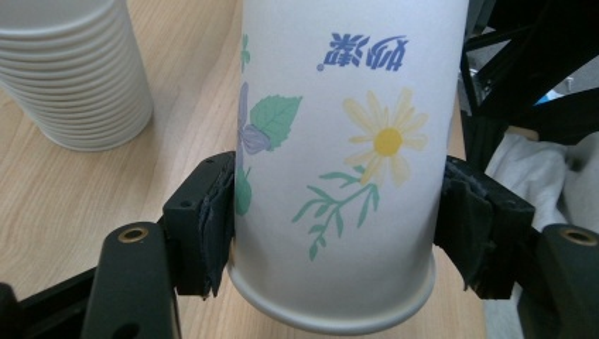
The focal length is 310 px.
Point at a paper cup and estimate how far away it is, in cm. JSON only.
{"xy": [351, 61], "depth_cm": 6.4}
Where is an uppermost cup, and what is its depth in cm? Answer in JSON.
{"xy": [34, 19], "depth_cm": 12.2}
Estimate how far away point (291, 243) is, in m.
0.076
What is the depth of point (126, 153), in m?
0.208
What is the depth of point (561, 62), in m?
0.325
